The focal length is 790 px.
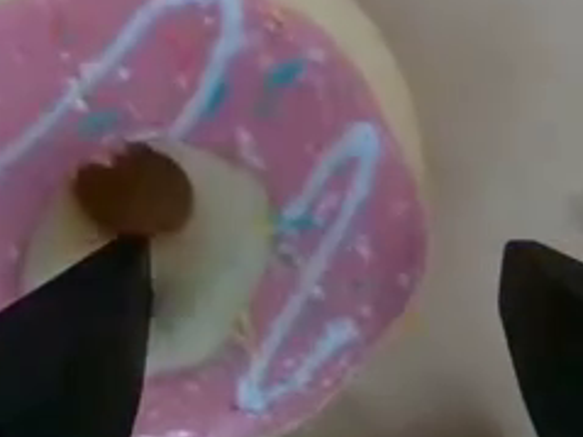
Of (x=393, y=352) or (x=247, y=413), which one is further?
(x=393, y=352)

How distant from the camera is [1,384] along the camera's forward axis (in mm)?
66

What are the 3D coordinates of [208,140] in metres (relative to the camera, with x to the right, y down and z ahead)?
(-0.011, -0.010, 0.099)

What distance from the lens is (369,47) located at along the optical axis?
0.107 m

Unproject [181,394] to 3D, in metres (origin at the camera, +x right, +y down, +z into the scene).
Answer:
(-0.016, 0.024, 0.113)

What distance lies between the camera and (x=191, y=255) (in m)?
0.110

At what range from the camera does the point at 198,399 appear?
0.113m

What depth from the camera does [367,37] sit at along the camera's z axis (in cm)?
10.9

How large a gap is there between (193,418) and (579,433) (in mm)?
52

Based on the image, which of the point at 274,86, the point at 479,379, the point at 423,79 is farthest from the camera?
the point at 479,379

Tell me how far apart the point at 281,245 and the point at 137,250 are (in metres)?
0.019

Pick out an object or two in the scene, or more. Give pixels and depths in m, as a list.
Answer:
- pink-iced doughnut (137, 184): 0.109 m

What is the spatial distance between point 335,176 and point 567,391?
36 millimetres

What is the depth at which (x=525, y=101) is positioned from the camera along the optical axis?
12.8cm

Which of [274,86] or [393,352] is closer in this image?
[274,86]

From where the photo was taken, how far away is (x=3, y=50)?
9.4cm

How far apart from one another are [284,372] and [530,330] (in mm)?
33

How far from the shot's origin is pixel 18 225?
105 mm
